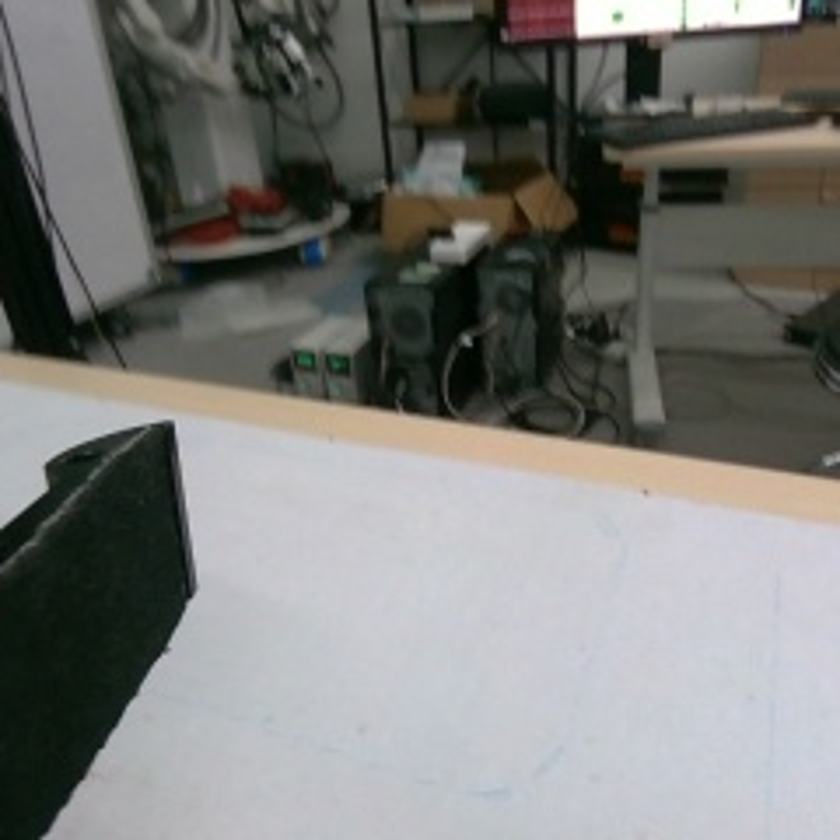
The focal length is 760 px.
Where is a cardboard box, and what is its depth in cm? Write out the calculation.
Position in the image: (523, 204)
Edge pixels: (383, 217), (563, 191)
Size in the image = √((563 − 383)² + (217 − 191)²) = 182 px
Actual size ≈ 67.8 cm
Depth = focal length × actual size ÷ size in the image = 760 × 67.8 ÷ 182 = 283.1 cm
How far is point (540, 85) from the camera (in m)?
2.977
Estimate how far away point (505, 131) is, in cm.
313.8
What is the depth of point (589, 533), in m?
0.394
